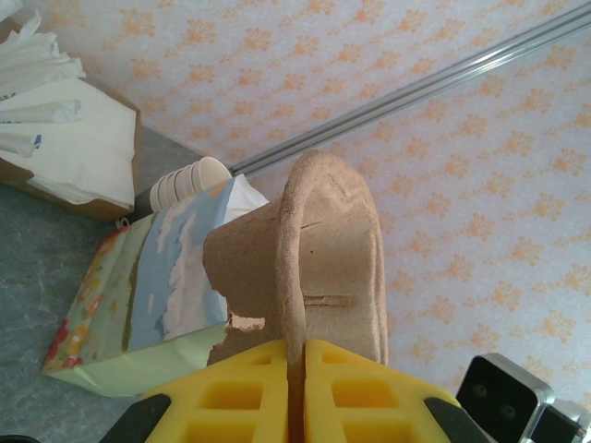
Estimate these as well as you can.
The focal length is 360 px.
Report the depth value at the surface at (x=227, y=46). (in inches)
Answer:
24.6 in, roughly.
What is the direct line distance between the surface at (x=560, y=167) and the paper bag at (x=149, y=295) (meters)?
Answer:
0.765 m or so.
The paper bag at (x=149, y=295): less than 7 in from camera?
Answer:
no
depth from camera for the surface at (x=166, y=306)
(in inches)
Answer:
14.6 in.
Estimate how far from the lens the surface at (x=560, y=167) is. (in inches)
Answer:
That's 27.4 in.
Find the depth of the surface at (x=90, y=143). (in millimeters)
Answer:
That's 537 mm.
